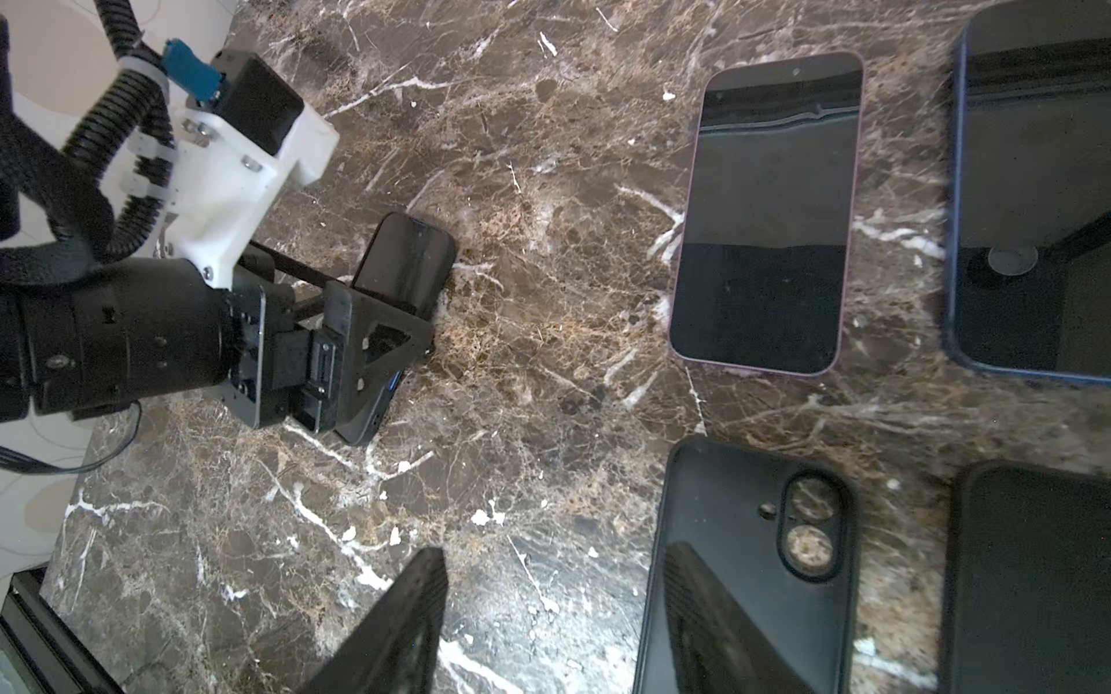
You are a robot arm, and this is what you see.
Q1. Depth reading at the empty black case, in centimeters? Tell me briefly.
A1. 16.8 cm or so.

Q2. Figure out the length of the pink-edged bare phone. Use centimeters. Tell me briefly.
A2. around 14.8 cm

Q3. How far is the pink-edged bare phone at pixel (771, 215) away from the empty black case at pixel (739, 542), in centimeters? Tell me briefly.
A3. About 14.1 cm, straight-line.

